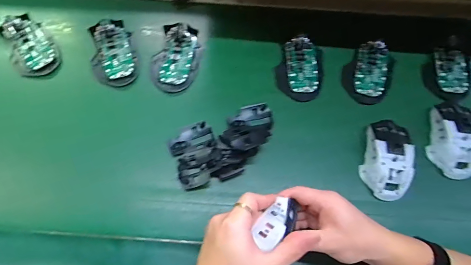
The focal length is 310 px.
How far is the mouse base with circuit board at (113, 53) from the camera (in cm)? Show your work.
Edges: (112, 19), (112, 86)
Physical size ≈ 10.8 cm
Size in the image = 86 − 19 = 67 px
Depth = focal length × physical size / size in the image = 310 × 10.8 / 67 = 50.0 cm
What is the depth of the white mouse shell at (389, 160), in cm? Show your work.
Edges: (386, 120), (386, 201)
Physical size ≈ 11.5 cm
Size in the image = 201 − 120 = 81 px
Depth = focal length × physical size / size in the image = 310 × 11.5 / 81 = 44.0 cm
